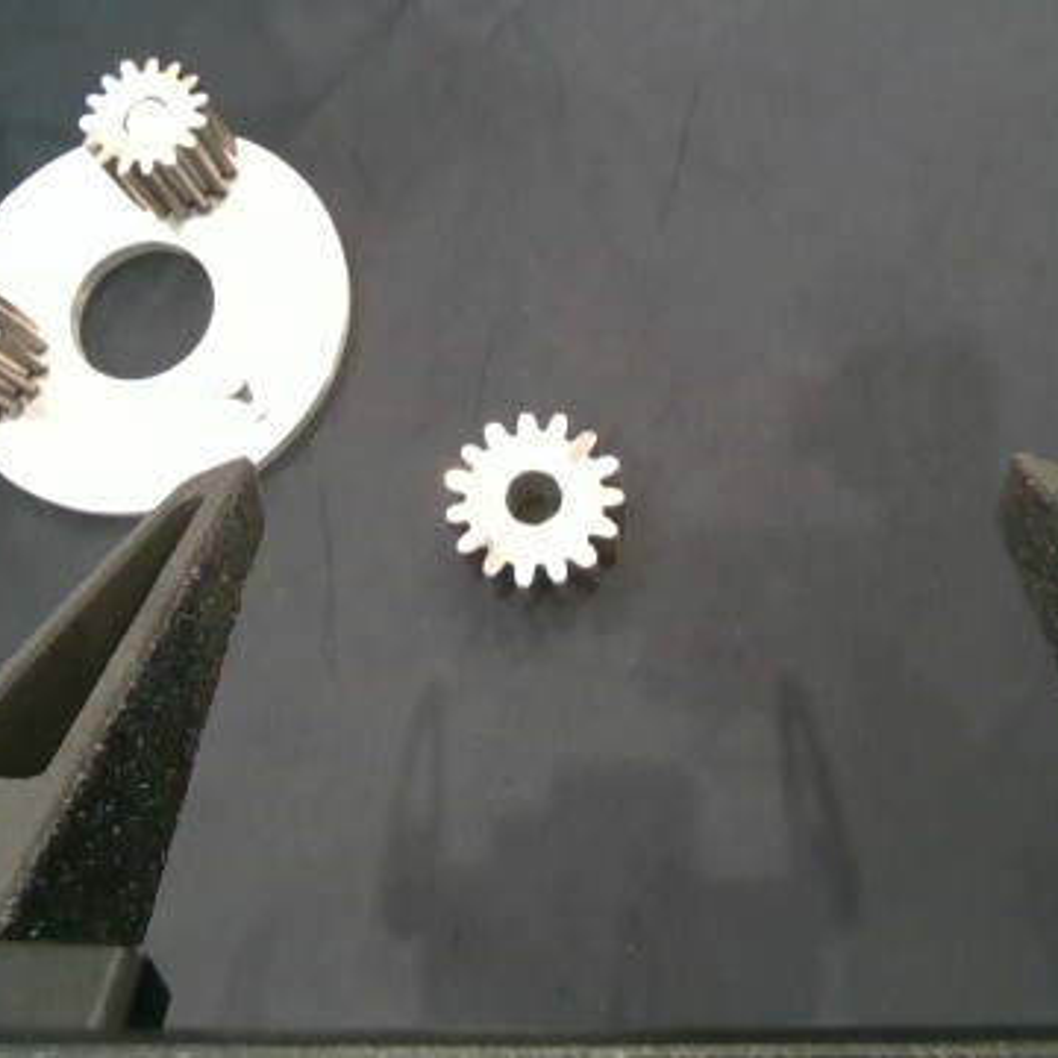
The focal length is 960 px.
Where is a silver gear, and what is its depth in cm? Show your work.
Location: (160, 142)
Opposite edges: (115, 182), (206, 98)
Size in the image = sqrt((206 - 115)^2 + (182 - 98)^2) = 124 px
Physical size: about 3.9 cm
Distance from the camera = focal length * physical size / size in the image = 960 * 3.9 / 124 = 30.2 cm
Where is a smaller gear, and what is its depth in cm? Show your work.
Location: (539, 509)
Opposite edges: (534, 421), (534, 592)
Size in the image = 592 - 421 = 171 px
Physical size: about 5.3 cm
Distance from the camera = focal length * physical size / size in the image = 960 * 5.3 / 171 = 29.8 cm
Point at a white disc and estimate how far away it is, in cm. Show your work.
Location: (107, 442)
Opposite edges: (39, 333), (347, 322)
Size in the image = sqrt((347 - 39)^2 + (333 - 322)^2) = 308 px
Physical size: about 10.5 cm
Distance from the camera = focal length * physical size / size in the image = 960 * 10.5 / 308 = 32.7 cm
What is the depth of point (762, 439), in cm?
29.6
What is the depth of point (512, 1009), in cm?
26.3
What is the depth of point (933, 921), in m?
0.260
